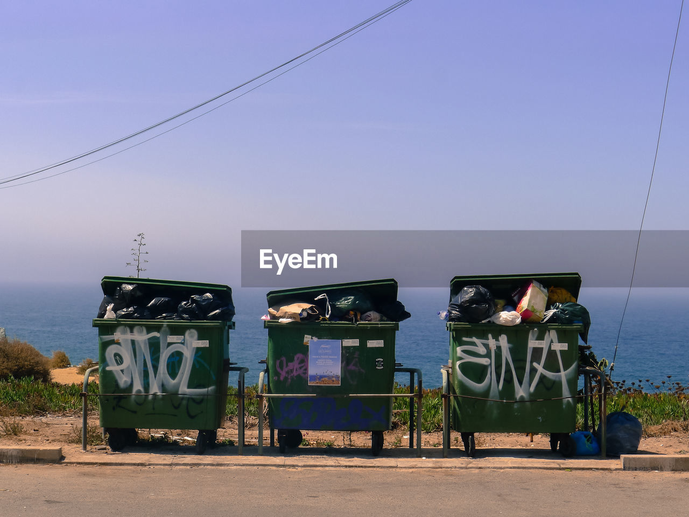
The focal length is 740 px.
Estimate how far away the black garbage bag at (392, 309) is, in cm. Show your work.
Opposite edges: (378, 312), (409, 312)
Physical size ~ 34.0 cm
Apparent size = 409 - 378 = 31 px
Distance = focal length * physical size / apparent size = 740 * 34.0 / 31 = 811.6 cm
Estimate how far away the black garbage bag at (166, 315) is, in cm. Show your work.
Opposite edges: (154, 316), (176, 316)
Physical size ~ 24.2 cm
Apparent size = 176 - 154 = 22 px
Distance = focal length * physical size / apparent size = 740 * 24.2 / 22 = 814.0 cm
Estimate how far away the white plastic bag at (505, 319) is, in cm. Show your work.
Opposite edges: (490, 319), (521, 318)
Physical size ~ 32.8 cm
Apparent size = sqrt((521 - 490)**2 + (319 - 318)**2) = 31 px
Distance = focal length * physical size / apparent size = 740 * 32.8 / 31 = 783.0 cm
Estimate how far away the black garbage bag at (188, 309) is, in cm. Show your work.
Opposite edges: (176, 313), (203, 313)
Physical size ~ 28.7 cm
Apparent size = 203 - 176 = 27 px
Distance = focal length * physical size / apparent size = 740 * 28.7 / 27 = 786.6 cm
